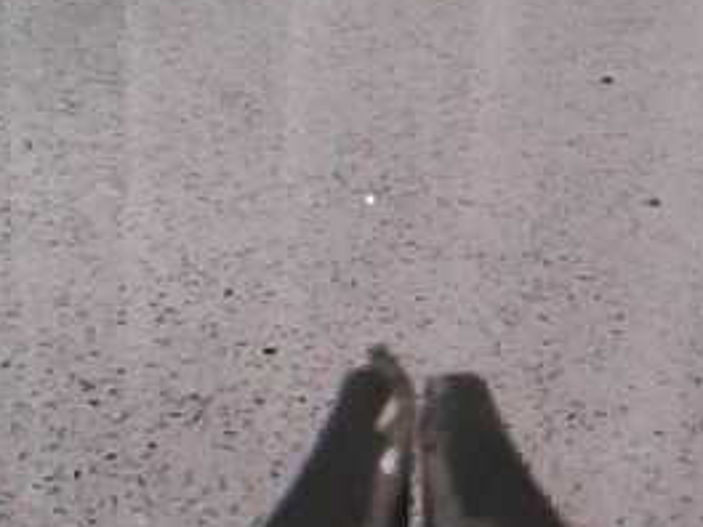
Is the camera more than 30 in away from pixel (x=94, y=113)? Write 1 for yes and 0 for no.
0

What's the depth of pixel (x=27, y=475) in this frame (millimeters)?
281 mm.

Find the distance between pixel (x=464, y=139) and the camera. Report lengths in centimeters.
42.3 cm.

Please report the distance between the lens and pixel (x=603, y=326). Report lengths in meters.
0.338 m.

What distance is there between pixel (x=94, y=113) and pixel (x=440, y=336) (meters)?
0.155 m.

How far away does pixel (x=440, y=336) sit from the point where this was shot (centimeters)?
32.9 cm.

